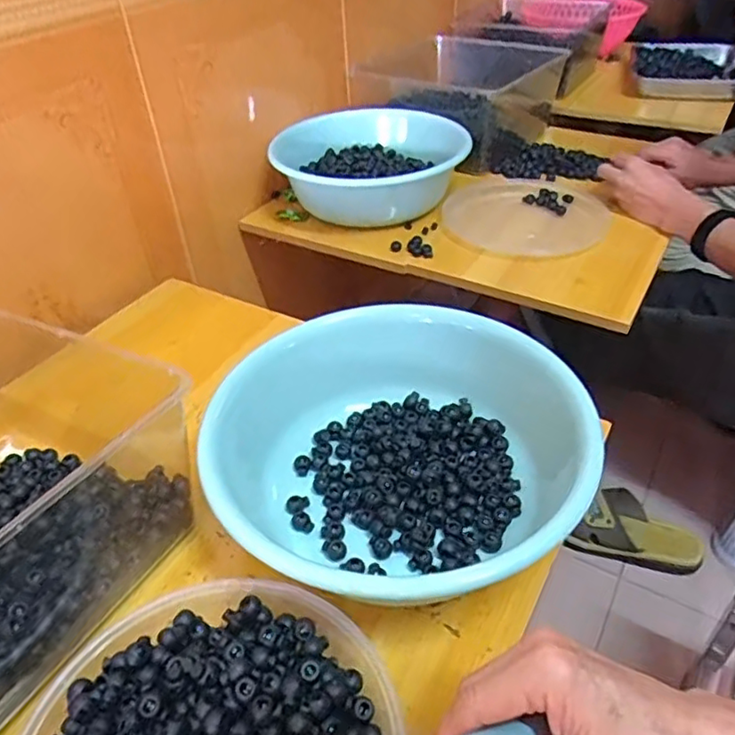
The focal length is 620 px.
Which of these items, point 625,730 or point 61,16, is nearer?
point 625,730

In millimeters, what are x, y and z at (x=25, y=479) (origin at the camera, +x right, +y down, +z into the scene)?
(-302, 99, 544)

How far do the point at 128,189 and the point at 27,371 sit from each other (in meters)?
0.253

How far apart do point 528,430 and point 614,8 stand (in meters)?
1.137

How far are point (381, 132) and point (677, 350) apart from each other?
62.2cm

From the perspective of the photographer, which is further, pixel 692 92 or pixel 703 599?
pixel 692 92

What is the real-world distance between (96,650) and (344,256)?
1.965 feet

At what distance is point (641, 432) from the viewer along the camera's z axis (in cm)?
119.2

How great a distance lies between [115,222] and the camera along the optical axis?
0.764m

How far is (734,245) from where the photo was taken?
2.401 ft

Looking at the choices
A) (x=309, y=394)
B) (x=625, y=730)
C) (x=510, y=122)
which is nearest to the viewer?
(x=625, y=730)

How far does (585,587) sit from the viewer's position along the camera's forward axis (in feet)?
3.171

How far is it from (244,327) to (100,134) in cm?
27.5

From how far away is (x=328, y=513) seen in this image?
516 millimetres

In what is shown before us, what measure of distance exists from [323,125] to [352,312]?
1.778 feet

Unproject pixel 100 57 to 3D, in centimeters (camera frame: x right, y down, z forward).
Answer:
(-29.5, -34.3, 68.2)

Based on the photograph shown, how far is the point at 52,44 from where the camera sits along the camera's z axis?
2.083 feet

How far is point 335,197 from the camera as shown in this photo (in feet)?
2.845

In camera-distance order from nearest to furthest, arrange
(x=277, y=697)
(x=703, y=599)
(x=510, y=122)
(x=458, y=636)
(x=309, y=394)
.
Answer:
(x=277, y=697)
(x=458, y=636)
(x=309, y=394)
(x=703, y=599)
(x=510, y=122)

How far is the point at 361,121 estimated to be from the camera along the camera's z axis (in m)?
0.987

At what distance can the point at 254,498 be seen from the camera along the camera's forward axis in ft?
1.666

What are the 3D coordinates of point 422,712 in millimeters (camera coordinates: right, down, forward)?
(36, 224, 400)

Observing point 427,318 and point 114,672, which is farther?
point 427,318
